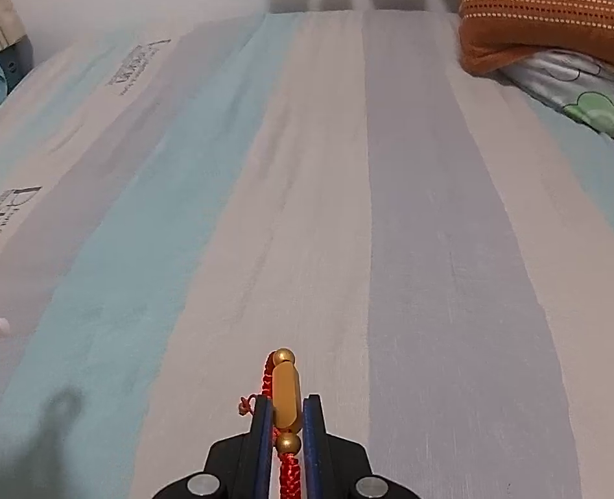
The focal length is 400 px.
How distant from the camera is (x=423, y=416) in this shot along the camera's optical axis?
0.236 meters

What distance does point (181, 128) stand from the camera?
571mm

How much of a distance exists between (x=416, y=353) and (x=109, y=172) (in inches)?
18.21

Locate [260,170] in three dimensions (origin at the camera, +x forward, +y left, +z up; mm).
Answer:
(462, 53, 93)

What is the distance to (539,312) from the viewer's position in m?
0.289

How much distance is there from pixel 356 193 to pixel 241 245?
13.6 centimetres

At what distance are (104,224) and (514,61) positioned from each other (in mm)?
716

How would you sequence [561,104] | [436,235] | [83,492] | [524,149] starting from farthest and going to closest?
[561,104]
[524,149]
[436,235]
[83,492]

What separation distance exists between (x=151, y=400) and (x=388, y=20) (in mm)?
955

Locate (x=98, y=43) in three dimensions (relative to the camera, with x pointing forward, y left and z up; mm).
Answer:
(958, 599, 640)

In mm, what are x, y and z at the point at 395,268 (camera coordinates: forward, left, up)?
(334, -75, -15)

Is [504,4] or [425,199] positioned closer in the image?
[425,199]

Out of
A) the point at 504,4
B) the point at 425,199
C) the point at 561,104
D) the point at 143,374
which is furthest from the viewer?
the point at 561,104

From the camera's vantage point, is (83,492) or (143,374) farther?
(143,374)

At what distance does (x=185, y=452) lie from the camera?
0.741 feet

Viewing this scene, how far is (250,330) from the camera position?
294 mm

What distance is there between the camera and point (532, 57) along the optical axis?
1.902ft

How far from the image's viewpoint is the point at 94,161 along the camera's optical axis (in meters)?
0.541

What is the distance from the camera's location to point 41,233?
1.380ft

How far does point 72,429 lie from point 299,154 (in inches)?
15.23

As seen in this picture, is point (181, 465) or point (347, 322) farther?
point (347, 322)

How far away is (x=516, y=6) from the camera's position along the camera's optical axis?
522 mm

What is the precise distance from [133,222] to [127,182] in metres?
0.099
